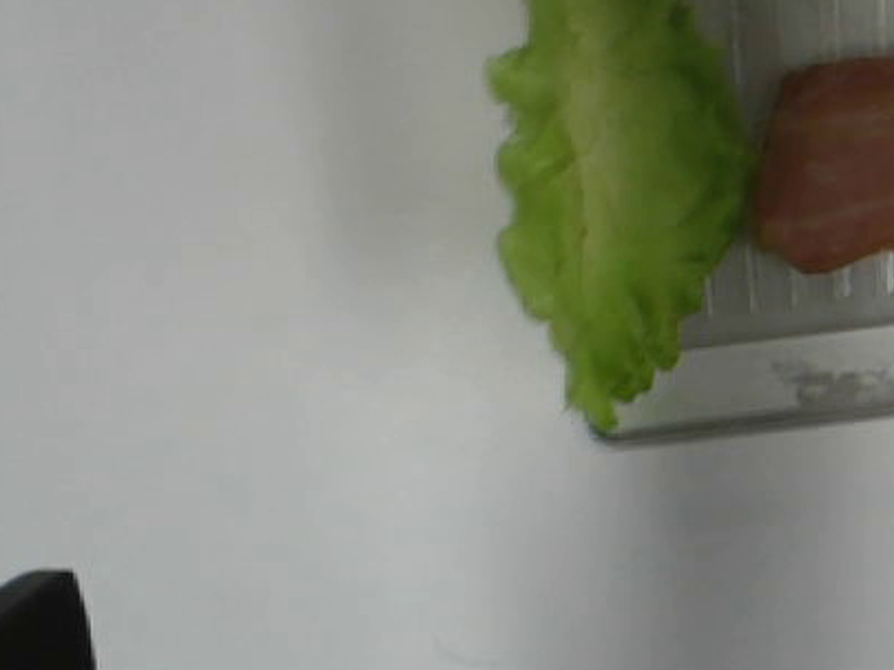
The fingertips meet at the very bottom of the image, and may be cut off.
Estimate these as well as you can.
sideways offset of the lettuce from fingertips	right by 2 centimetres
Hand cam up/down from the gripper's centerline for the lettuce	up
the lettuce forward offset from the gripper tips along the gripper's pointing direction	15 centimetres
